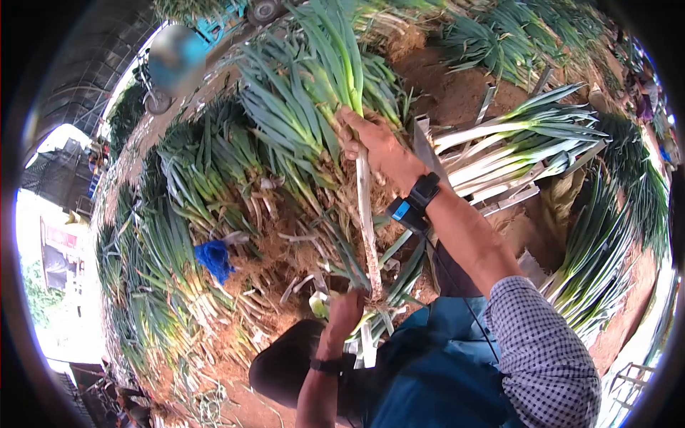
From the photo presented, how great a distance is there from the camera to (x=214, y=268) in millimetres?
648

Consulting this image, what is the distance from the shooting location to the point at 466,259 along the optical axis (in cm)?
30.1

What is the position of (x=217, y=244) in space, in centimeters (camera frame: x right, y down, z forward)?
(-48.6, 8.5, 67.8)

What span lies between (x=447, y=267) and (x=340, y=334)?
25.5cm

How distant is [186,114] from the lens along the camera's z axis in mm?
1590

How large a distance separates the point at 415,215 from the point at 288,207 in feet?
1.866

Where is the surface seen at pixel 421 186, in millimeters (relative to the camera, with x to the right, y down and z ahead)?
(107, -54, 330)

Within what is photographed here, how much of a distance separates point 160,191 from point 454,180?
131.2cm

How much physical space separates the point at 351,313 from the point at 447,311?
20.6 centimetres

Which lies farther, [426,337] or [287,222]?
[287,222]

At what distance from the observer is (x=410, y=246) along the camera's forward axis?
82.5 cm

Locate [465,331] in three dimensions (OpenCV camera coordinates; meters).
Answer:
(0.225, 0.222, 0.359)

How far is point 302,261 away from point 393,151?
567 millimetres

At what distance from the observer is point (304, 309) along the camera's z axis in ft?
2.635

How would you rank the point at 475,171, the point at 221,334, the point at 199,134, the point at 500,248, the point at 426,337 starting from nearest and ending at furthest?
the point at 500,248, the point at 426,337, the point at 475,171, the point at 221,334, the point at 199,134

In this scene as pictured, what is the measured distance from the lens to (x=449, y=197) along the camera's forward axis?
0.315 meters

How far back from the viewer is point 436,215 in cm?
32.9

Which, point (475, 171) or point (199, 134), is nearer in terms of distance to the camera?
point (475, 171)

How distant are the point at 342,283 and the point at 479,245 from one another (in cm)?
61.8

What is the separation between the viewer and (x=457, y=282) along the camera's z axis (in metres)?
0.365

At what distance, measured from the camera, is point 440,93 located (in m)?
0.972

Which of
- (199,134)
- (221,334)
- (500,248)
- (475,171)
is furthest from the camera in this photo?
(199,134)

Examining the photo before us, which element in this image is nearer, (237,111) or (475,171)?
(475,171)
